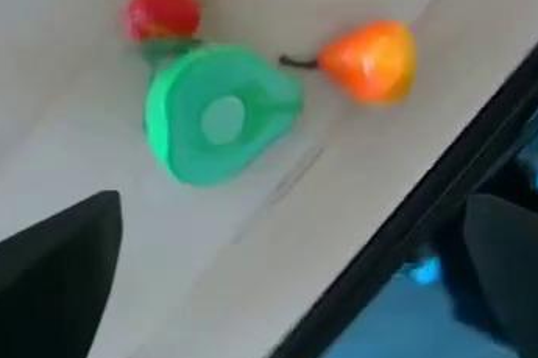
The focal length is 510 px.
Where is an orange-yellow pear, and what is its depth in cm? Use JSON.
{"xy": [370, 63], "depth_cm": 19.7}
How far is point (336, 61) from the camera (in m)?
0.204
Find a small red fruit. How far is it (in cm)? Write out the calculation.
Location: (162, 10)
Edge pixels: (124, 12), (201, 7)
Size in the image = sqrt((201 - 124)**2 + (12 - 7)**2) = 77 px
Real size ~ 2.9 cm
Depth = focal length * real size / size in the image = 510 * 2.9 / 77 = 19.2 cm
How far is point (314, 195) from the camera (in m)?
0.234
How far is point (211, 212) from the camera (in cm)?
22.5
